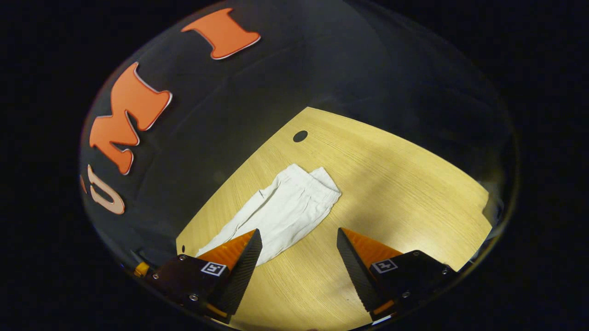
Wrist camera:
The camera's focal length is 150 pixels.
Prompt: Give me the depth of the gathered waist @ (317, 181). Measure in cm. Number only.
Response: 31.8

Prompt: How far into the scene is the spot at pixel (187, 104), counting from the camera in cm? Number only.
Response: 31.6

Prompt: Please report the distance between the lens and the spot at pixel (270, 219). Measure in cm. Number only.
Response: 33.6

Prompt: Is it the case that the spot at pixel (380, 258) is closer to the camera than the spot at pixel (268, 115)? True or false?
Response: true

